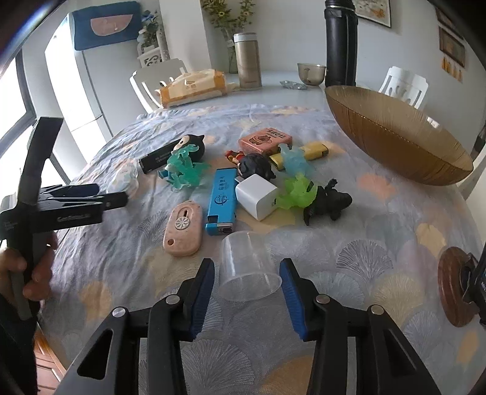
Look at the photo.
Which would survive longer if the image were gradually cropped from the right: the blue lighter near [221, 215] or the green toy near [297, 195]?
the blue lighter
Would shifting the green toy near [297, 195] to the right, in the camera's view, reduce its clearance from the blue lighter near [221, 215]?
no
